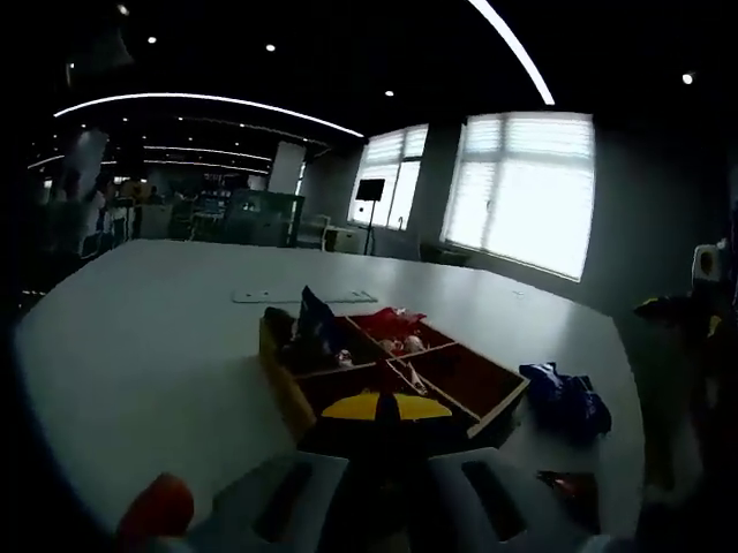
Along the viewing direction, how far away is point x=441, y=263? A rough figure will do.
96 in
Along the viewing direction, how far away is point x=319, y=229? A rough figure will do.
125 in
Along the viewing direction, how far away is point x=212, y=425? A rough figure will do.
5 in
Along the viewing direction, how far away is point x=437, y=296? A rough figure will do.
27 in
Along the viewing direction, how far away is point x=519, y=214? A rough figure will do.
85 in
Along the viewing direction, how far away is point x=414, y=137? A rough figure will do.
131 in
